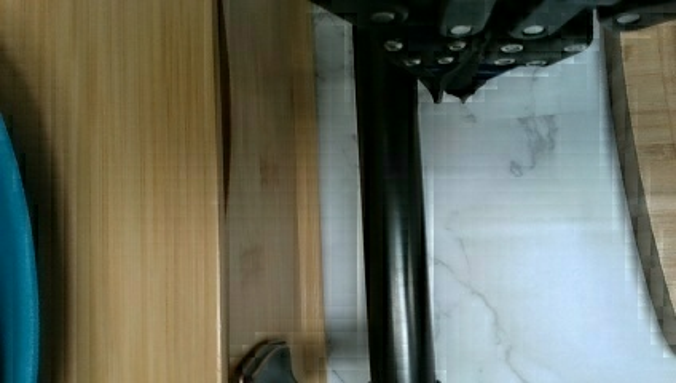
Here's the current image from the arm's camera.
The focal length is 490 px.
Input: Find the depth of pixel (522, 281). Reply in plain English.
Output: I'd say 20.8 centimetres.
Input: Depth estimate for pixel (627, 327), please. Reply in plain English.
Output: The depth is 20.0 centimetres.
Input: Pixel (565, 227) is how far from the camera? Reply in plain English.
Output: Its depth is about 20.6 centimetres.
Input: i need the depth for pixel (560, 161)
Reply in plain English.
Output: About 20.9 centimetres from the camera.
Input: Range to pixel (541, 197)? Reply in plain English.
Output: 20.9 centimetres.
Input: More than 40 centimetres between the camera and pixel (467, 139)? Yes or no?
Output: No
